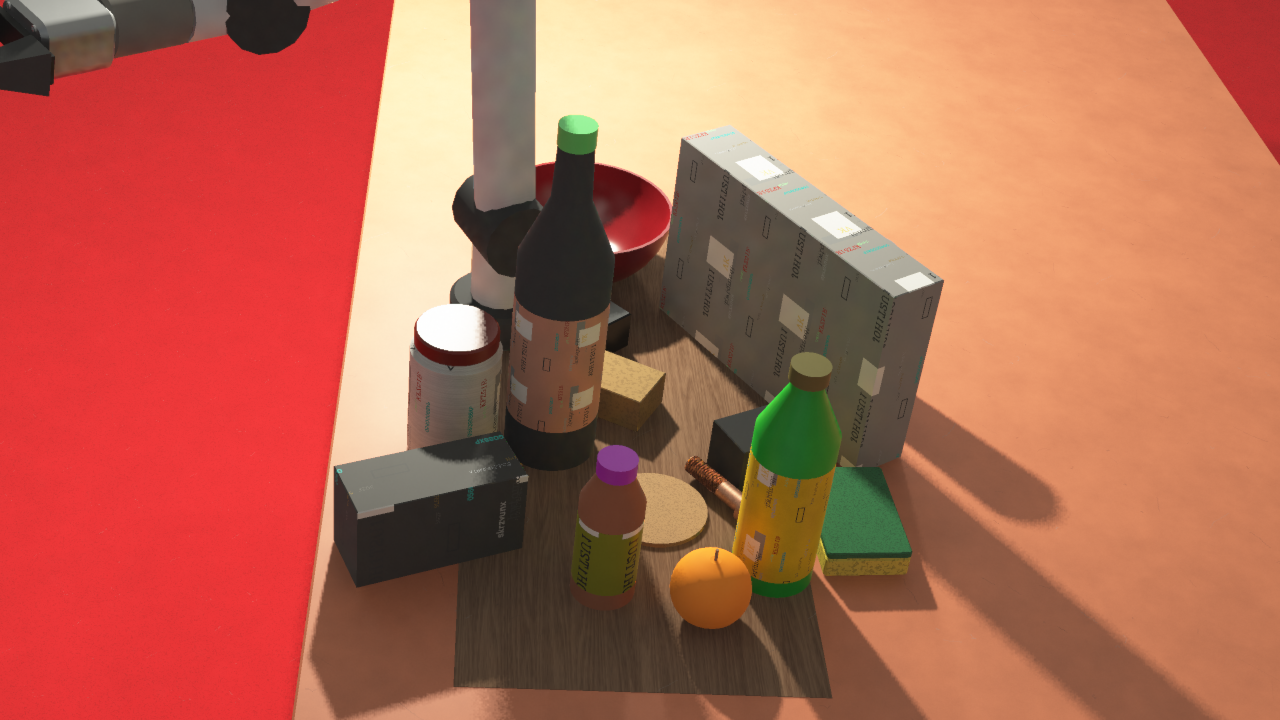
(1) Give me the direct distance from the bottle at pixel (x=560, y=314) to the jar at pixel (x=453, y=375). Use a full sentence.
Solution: The direct distance between the bottle at pixel (x=560, y=314) and the jar at pixel (x=453, y=375) works out to 0.10 metres.
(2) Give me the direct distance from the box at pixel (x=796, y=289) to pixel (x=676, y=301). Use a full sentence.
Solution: The direct distance between the box at pixel (x=796, y=289) and pixel (x=676, y=301) works out to 0.18 metres.
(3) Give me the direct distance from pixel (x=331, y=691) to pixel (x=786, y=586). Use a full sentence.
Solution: The direct distance between pixel (x=331, y=691) and pixel (x=786, y=586) works out to 0.35 metres.
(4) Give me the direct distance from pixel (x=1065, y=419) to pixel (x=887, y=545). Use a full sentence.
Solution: The direct distance between pixel (x=1065, y=419) and pixel (x=887, y=545) works out to 0.29 metres.
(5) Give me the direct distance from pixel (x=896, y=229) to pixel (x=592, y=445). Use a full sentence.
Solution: The direct distance between pixel (x=896, y=229) and pixel (x=592, y=445) works out to 0.51 metres.
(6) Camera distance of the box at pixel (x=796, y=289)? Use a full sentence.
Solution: Looking through the camera, the box at pixel (x=796, y=289) is about 1.46 metres away.
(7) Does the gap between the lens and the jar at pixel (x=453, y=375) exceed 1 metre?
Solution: yes
